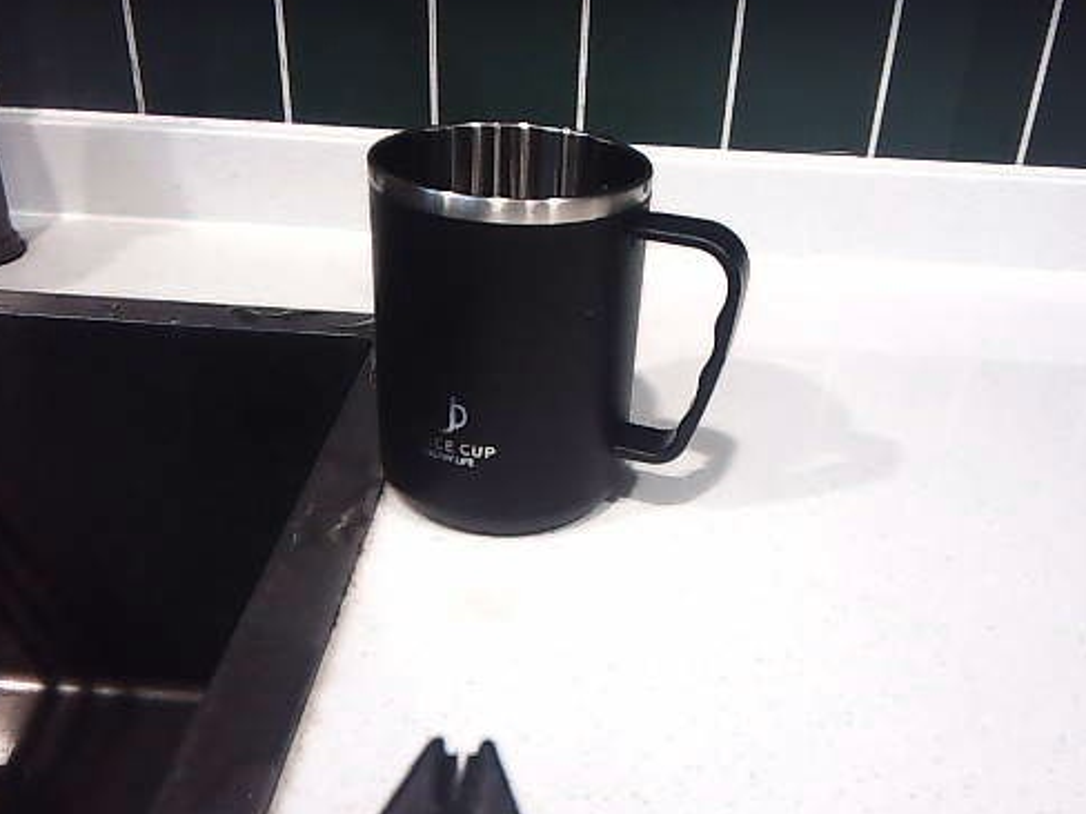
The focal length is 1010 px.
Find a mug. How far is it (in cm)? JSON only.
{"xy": [512, 230], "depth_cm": 27.5}
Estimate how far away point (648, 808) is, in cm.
23.2
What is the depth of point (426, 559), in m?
0.308
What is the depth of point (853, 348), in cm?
45.8
